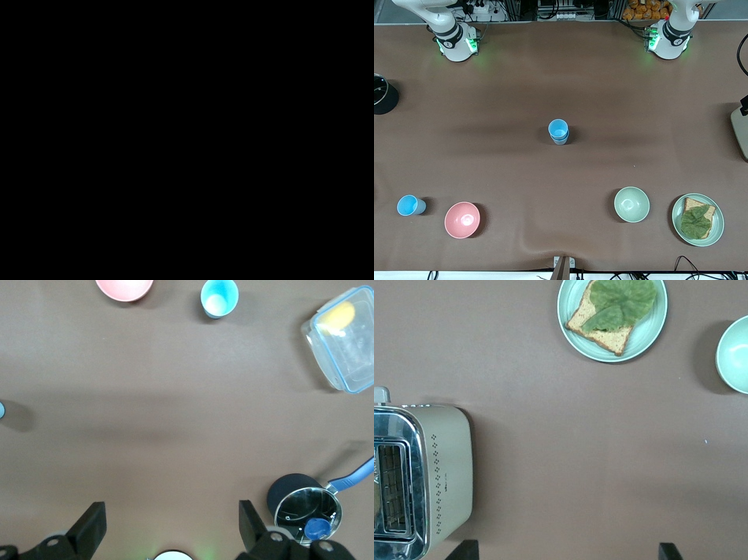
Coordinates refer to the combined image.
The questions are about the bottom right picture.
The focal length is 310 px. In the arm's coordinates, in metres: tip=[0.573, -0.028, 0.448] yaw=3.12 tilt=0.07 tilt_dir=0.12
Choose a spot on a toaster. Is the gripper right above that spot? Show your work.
Toaster: at (428, 480)
Going straight down, the gripper lands at: (600, 452)
Error right in the image ≈ -0.263 m
Error up in the image ≈ -0.020 m
Image right, in the arm's axes = (cos(yaw), sin(yaw)) = (cos(3.12), sin(3.12)) = (-1.000, 0.022)
Image up, in the arm's axes = (-sin(yaw), cos(yaw)) = (-0.022, -1.000)
Move = error right · image right + error up · image up = -0.263 · (-1.000, 0.022) + (-0.020) · (-0.022, -1.000) = (0.263, 0.014) m
Target = tip + move = (0.573, -0.028) + (0.263, 0.014) = (0.836, -0.014) m
Distance to move = √(0.263² + 0.014²) = 0.263 m
Lined up (within 0.02 m)? 0.263 ≥ 0.02, so no
